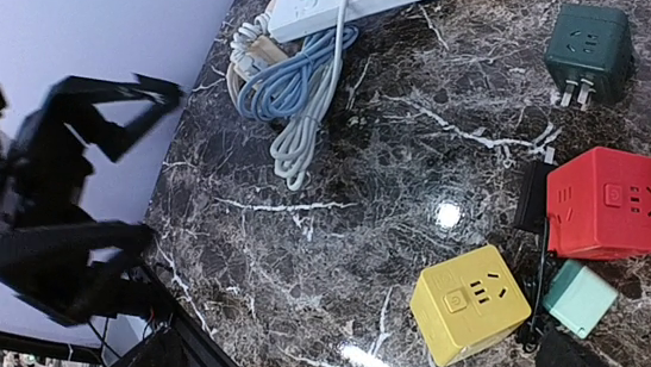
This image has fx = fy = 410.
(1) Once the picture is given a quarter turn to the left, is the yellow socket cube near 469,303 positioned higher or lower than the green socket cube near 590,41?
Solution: Lower
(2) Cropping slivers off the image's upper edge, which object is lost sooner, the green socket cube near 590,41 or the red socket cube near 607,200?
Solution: The green socket cube
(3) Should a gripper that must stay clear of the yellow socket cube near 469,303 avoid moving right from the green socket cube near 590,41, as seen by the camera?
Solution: No
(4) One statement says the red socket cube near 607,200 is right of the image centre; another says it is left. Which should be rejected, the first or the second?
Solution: The second
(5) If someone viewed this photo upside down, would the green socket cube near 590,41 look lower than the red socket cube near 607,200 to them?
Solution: Yes
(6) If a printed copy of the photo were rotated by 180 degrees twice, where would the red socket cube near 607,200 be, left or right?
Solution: Right
